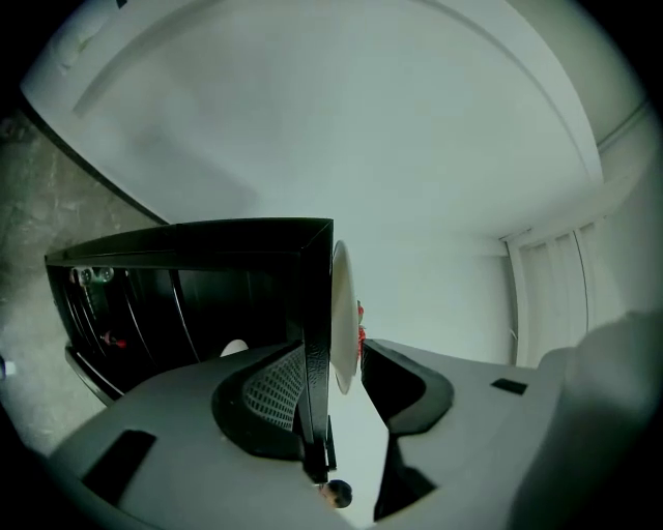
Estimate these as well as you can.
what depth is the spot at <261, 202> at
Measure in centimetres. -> About 63.1 centimetres.
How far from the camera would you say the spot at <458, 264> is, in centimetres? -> About 92.5 centimetres.
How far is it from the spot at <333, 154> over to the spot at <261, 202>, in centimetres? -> About 37.9 centimetres apart.
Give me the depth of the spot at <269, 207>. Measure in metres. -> 0.673 metres.
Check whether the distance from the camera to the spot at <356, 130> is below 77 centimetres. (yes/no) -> Yes
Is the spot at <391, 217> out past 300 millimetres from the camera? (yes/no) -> Yes
